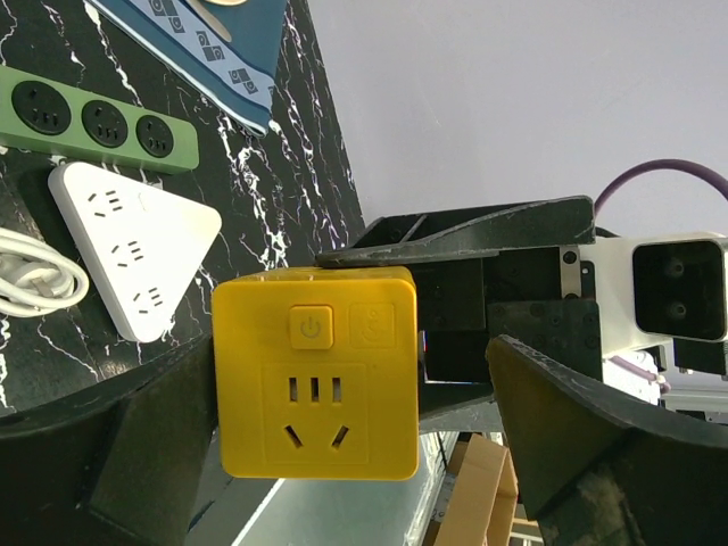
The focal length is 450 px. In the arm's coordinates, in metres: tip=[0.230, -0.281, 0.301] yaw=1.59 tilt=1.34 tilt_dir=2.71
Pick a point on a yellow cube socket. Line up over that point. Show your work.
Yellow cube socket: at (316, 344)
Spot straight below the gripper: left of the image
Gap right in the image ≈ -0.028 m (as if seen from straight overhead; perspective puts the point's pixel right of the landing spot)
Gap up in the image ≈ -0.004 m
Image right, in the arm's axes = (cos(yaw), sin(yaw)) = (cos(1.59), sin(1.59)) = (-0.019, 1.000)
Image up, in the arm's axes = (-sin(yaw), cos(yaw)) = (-1.000, -0.019)
Move = gap right × image right + gap up × image up = -0.028 × (-0.019, 1.000) + (-0.004) × (-1.000, -0.019) = (0.005, -0.028) m
Target = tip + move = (0.230, -0.281) + (0.005, -0.028) = (0.235, -0.309) m
Distance to move = √(0.005² + (-0.028)²) = 0.028 m
Lined up already (within 0.02 m)? 0.028 ≥ 0.02, so no
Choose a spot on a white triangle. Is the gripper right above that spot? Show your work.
White triangle: at (142, 238)
Spot straight below the gripper: left of the image
Gap right in the image ≈ 0.091 m
Gap up in the image ≈ 0.091 m
Image right, in the arm's axes = (cos(yaw), sin(yaw)) = (cos(1.59), sin(1.59)) = (-0.019, 1.000)
Image up, in the arm's axes = (-sin(yaw), cos(yaw)) = (-1.000, -0.019)
Move = gap right × image right + gap up × image up = 0.091 × (-0.019, 1.000) + 0.091 × (-1.000, -0.019) = (-0.093, 0.089) m
Target = tip + move = (0.230, -0.281) + (-0.093, 0.089) = (0.137, -0.192) m
Distance to move = √((-0.093)² + 0.089²) = 0.129 m
Lined up (within 0.02 m)? 0.129 ≥ 0.02, so no
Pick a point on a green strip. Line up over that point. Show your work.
Green strip: at (74, 142)
Spot straight below the gripper: left of the image
Gap right in the image ≈ 0.031 m
Gap up in the image ≈ 0.149 m
Image right, in the arm's axes = (cos(yaw), sin(yaw)) = (cos(1.59), sin(1.59)) = (-0.019, 1.000)
Image up, in the arm's axes = (-sin(yaw), cos(yaw)) = (-1.000, -0.019)
Move = gap right × image right + gap up × image up = 0.031 × (-0.019, 1.000) + 0.149 × (-1.000, -0.019) = (-0.150, 0.028) m
Target = tip + move = (0.230, -0.281) + (-0.150, 0.028) = (0.080, -0.253) m
Distance to move = √((-0.150)² + 0.028²) = 0.153 m
Lined up already (within 0.02 m)? 0.153 ≥ 0.02, so no
